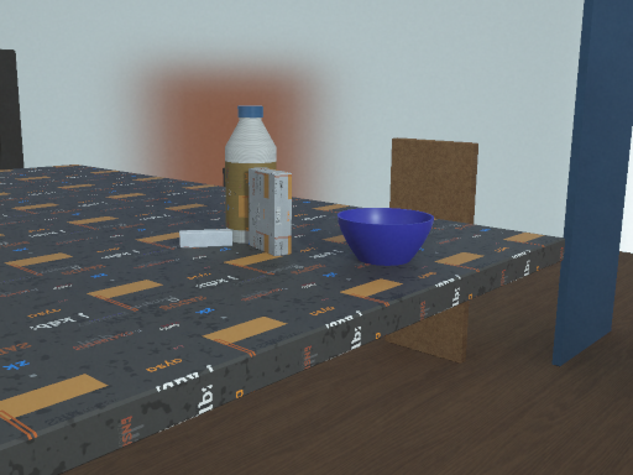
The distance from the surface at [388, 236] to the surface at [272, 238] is 5.3 inches.
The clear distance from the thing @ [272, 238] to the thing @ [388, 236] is 2.0 inches.
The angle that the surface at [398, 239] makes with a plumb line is 22°.
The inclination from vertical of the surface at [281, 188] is 0°.
